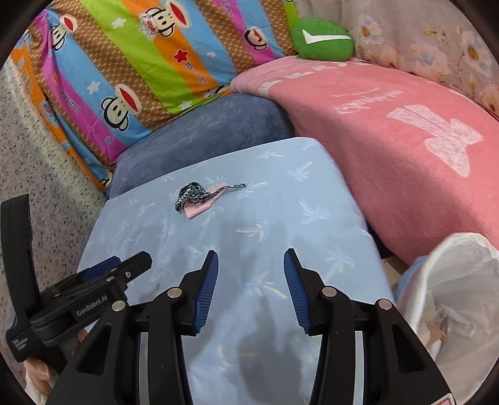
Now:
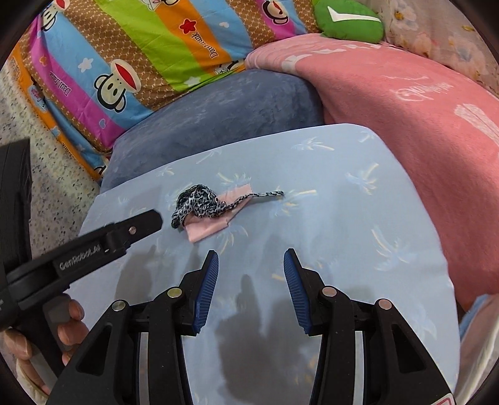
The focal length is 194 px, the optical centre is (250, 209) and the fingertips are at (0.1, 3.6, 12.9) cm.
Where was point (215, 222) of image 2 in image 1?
[203, 204]
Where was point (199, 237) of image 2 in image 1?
[193, 214]
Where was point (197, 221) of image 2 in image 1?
[192, 205]
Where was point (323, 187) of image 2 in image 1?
[271, 180]
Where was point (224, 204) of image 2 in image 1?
[209, 193]
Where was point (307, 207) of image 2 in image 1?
[260, 192]
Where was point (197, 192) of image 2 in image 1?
[192, 186]
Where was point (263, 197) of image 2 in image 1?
[233, 188]
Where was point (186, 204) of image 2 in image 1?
[185, 193]
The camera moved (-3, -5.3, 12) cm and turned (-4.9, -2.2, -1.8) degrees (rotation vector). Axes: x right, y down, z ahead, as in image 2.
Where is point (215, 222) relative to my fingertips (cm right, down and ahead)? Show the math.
Match in image 1: (203, 204)
Lens distortion: small
With the camera's turn undone = (203, 204) rotated by (4.9, 2.2, 1.8) degrees = (211, 186)
Parallax in y = 186 − 222 = -36 px
Pixels from centre = 186 − 209 = -23 px
Depth = (focal length × move down − pixels from centre × move ahead) ÷ parallax = (194 × (-5.3) − (-23) × 12) ÷ (-36) = (-1028.2 − (-276)) ÷ (-36) = -752.2 ÷ (-36) = 20.9 cm
Right of the camera = (x − centre x) × depth ÷ focal length = (215 − 250) × 20.9 ÷ 194 = -3.8 cm
Down from the camera = (y − centre y) × depth ÷ focal length = (222 − 209) × 20.9 ÷ 194 = 1.4 cm
From the fingertips = (right, down, depth) − fingertips = (-3.8, 1.4, 20.9) − (0.1, 3.6, 12.9) = (-3.9, -2.2, 8.0) cm
Would the fingertips close on that exact spot? no
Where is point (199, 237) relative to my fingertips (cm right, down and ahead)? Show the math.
Match in image 1: (193, 214)
Lens distortion: small
With the camera's turn undone = (193, 214) rotated by (4.9, 2.2, 1.8) degrees = (201, 196)
Parallax in y = 196 − 237 = -41 px
Pixels from centre = 196 − 209 = -13 px
Depth = (focal length × move down − pixels from centre × move ahead) ÷ parallax = (194 × (-5.3) − (-13) × 12) ÷ (-41) = (-1028.2 − (-156)) ÷ (-41) = -872.2 ÷ (-41) = 21.3 cm
Right of the camera ≈ -5.8 cm
Down from the camera ≈ 3.1 cm
From the fingertips = (right, down, depth) − fingertips = (-5.8, 3.1, 21.3) − (0.1, 3.6, 12.9) = (-5.9, -0.5, 8.4) cm
Would the fingertips close on that exact spot? no
